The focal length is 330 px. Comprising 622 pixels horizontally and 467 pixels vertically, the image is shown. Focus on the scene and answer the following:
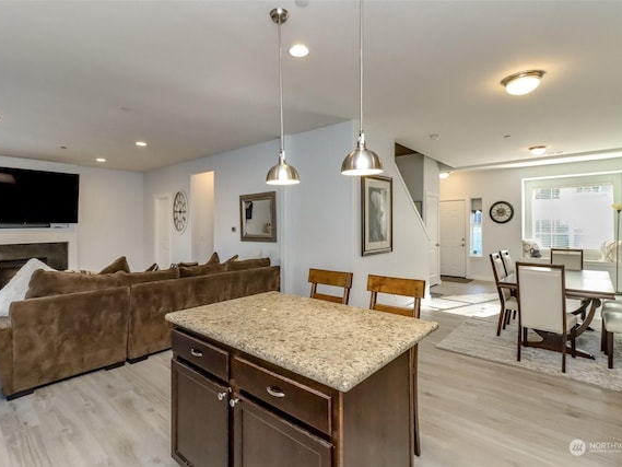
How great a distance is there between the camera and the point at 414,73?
2802mm

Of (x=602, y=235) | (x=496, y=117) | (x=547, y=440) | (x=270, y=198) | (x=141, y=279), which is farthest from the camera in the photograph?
(x=602, y=235)

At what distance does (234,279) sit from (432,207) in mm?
4714

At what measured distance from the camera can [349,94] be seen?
127 inches

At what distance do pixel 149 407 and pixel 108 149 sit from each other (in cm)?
461

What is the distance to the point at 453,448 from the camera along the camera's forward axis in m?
2.04

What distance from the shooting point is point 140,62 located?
253cm

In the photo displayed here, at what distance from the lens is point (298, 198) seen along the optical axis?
471 cm

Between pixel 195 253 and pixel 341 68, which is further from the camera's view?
pixel 195 253

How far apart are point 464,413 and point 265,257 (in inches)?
130

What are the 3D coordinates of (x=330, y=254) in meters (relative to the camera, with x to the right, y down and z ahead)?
(0.25, 0.28, 4.38)

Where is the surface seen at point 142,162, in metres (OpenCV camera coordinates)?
(-3.46, -1.46, 6.61)

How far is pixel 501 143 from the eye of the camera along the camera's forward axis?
17.2 ft

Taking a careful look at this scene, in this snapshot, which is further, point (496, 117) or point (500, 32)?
point (496, 117)

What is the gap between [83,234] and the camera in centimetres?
699

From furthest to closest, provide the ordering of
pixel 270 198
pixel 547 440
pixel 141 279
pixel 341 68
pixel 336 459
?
1. pixel 270 198
2. pixel 141 279
3. pixel 341 68
4. pixel 547 440
5. pixel 336 459

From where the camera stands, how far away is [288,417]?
4.04ft

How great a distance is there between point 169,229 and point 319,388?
7.02m

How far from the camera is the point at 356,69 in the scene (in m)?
2.70

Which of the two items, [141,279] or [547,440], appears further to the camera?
[141,279]

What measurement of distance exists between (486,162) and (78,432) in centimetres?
744

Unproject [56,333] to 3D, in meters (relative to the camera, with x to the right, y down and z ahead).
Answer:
(-2.16, 0.84, 2.71)

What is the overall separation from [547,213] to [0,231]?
10.9 metres
